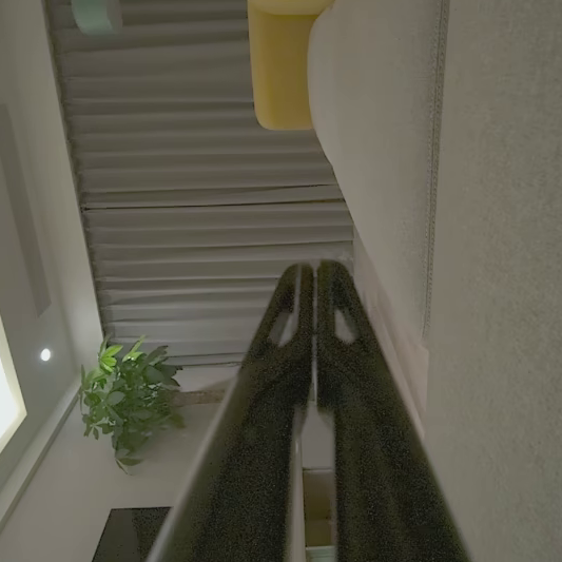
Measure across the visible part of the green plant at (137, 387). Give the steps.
Real size ~ 70.8 cm
Opposite edges: (86, 432), (167, 362)
Size in the image = sqrt((167 - 86)**2 + (432 - 362)**2) = 107 px
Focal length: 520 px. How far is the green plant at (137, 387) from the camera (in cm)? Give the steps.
Distance from the camera = focal length * real size / size in the image = 520 * 70.8 / 107 = 344.1 cm
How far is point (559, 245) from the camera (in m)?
0.214
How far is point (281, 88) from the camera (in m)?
2.837
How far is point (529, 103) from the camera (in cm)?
23.5
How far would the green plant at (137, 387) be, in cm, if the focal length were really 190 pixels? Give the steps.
Distance from the camera = focal length * real size / size in the image = 190 * 70.8 / 107 = 125.7 cm
